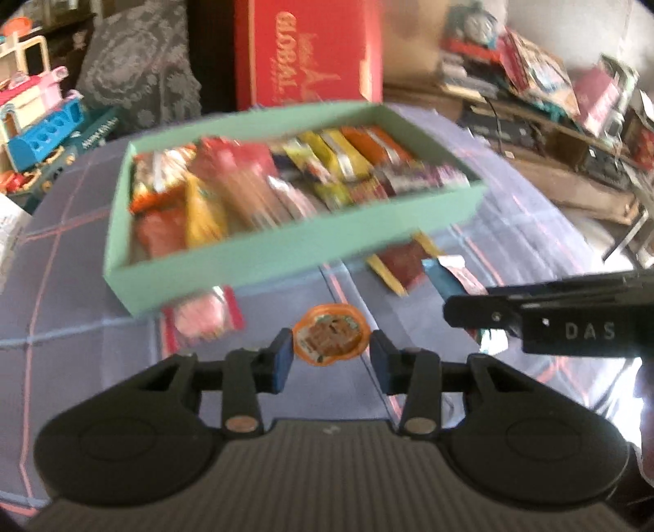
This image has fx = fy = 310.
(1) Determine whether the orange jelly cup is positioned at a distance of less than 4 inches from the camera. (yes/no)
It may not be in the frame, in which case answer None.
Solution: No.
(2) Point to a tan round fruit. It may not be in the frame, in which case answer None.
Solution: None
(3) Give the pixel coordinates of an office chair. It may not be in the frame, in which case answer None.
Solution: None
(4) Point to a green box, then give the depth in inches. It may not be in the frame, in which case answer None.
Solution: <260, 261>, 9 inches
(5) Guess how far the point at <565, 117> is from the lens. Round it.
Solution: Around 30 inches.
(6) How much distance separates the camera from the pink candy packet at <201, 318>? Round it. It may not be in the frame, in which case answer None.
Solution: Around 9 inches.
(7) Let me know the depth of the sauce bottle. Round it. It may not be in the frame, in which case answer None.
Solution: None
